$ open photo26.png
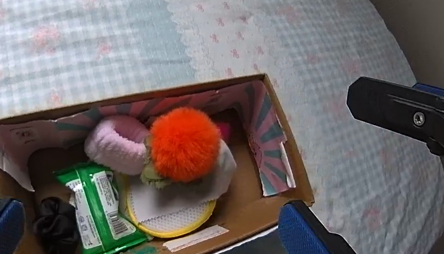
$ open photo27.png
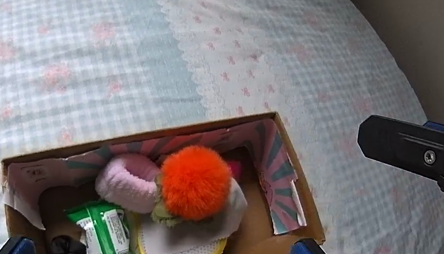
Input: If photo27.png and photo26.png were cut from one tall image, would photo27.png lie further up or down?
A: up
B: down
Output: A
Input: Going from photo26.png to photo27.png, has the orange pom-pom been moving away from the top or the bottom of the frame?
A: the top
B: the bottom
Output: A
